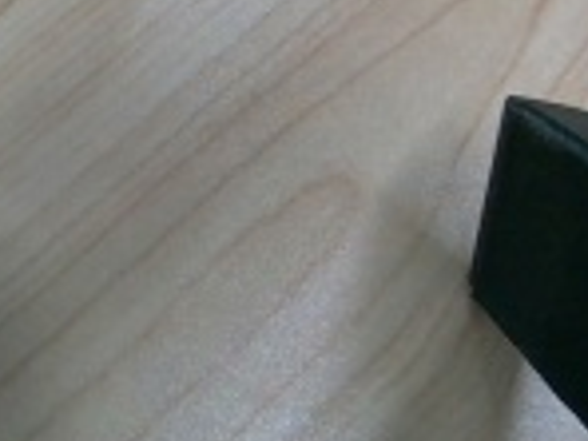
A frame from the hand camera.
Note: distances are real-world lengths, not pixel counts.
> The spot at pixel (125, 272) and the spot at pixel (343, 164): distance? A rough figure will do. Reply in plain English.
It comes to 3 centimetres.
> Measure the spot at pixel (419, 145) to the spot at pixel (188, 200), straight line. A rough figure will do. Reply in plain English.
It's about 3 centimetres.
> What distance separates the spot at pixel (510, 216) from the camera? A rough figure will do. Reply in plain English.
10 centimetres.
> Let me check the distance from the spot at pixel (415, 252) to the spot at pixel (510, 216). A rough figure will do. Reply in plain English.
It comes to 2 centimetres.
